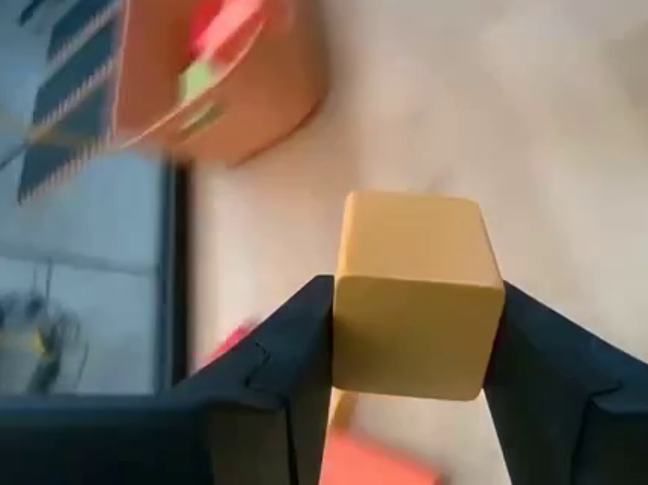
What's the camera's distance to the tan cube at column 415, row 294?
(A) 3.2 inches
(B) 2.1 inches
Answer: A
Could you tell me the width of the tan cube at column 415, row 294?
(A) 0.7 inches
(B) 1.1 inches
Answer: B
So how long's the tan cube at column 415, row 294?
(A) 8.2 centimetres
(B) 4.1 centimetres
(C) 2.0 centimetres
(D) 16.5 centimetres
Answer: B
